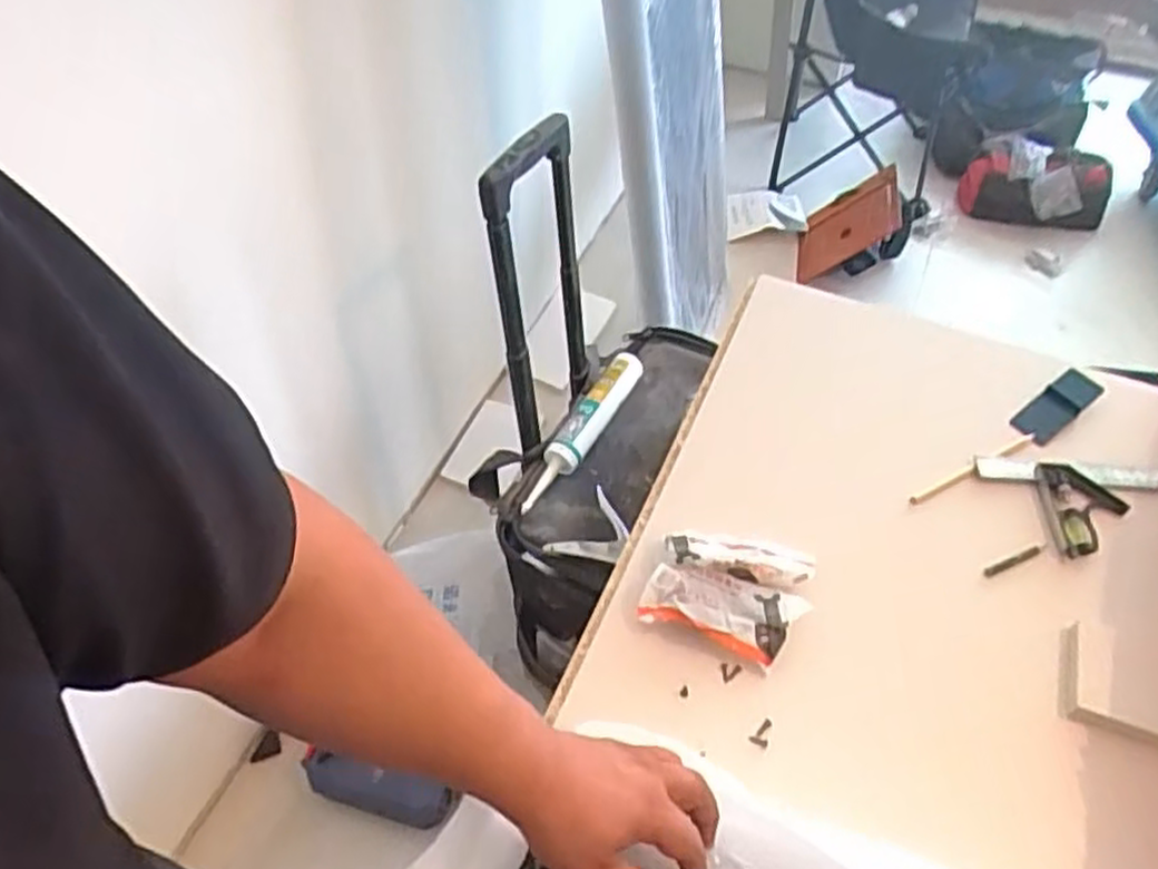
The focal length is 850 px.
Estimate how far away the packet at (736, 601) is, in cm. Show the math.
Edge pixels: (664, 550), (811, 608)
True size across the line of sight ≈ 13.4 cm
Size in the image = √((811 - 664)² + (608 - 550)²) = 158 px
Distance = focal length · true size / size in the image = 850 · 13.4 / 158 = 72.1 cm
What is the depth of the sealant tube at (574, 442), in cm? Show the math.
Edge pixels: (633, 354), (520, 514)
True size across the line of sight ≈ 28.2 cm
Size in the image = √((633 - 520)² + (514 - 354)²) = 196 px
Distance = focal length · true size / size in the image = 850 · 28.2 / 196 = 122.3 cm
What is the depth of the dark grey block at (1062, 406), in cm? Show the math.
Edge pixels: (1022, 435), (1088, 376)
True size across the line of sight ≈ 9.3 cm
Size in the image = √((1088 - 1022)² + (435 - 376)²) = 89 px
Distance = focal length · true size / size in the image = 850 · 9.3 / 89 = 88.8 cm
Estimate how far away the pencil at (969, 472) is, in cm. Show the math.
Edge pixels: (908, 504), (1031, 438)
True size across the line of sight ≈ 13.7 cm
Size in the image = √((1031 - 908)² + (504 - 438)²) = 140 px
Distance = focal length · true size / size in the image = 850 · 13.7 / 140 = 83.2 cm
